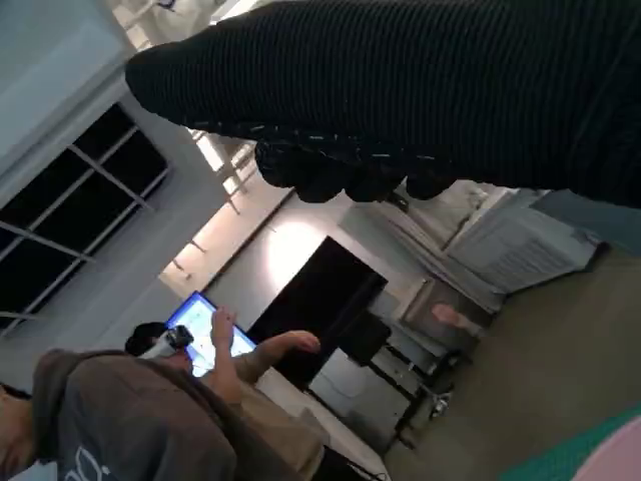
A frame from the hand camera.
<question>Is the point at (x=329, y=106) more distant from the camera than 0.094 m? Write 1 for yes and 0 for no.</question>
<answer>0</answer>
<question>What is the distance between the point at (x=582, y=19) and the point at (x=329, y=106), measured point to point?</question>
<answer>Approximately 0.036 m</answer>
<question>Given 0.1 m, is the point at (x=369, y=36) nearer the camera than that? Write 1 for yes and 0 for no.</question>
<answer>1</answer>
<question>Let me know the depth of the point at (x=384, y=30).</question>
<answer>Approximately 0.061 m</answer>
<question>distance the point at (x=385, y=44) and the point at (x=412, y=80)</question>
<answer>Approximately 0.007 m</answer>
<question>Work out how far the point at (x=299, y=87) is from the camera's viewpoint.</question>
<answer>Approximately 0.068 m</answer>
